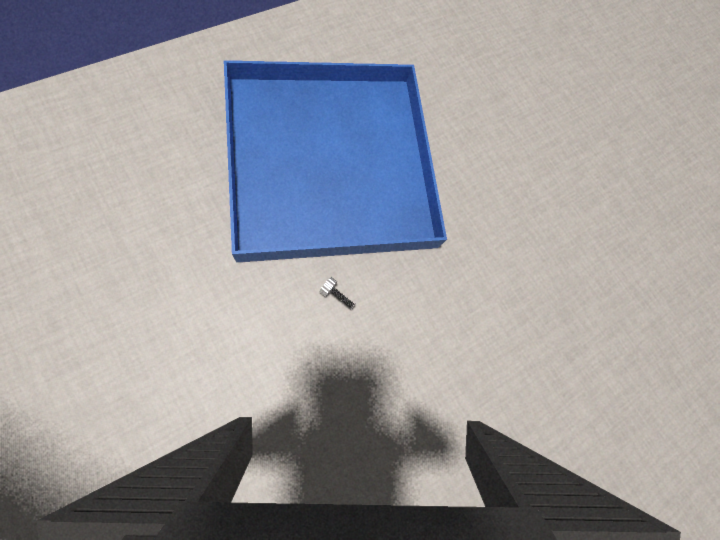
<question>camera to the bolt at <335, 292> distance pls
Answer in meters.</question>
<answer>0.285 m.</answer>
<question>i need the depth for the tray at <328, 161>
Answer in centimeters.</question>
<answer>31.9 cm.</answer>
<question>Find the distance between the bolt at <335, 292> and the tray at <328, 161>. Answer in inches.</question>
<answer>4.4 in.</answer>
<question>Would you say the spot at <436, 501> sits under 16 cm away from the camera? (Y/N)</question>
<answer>N.</answer>
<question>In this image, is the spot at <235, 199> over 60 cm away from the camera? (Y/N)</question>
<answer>N.</answer>
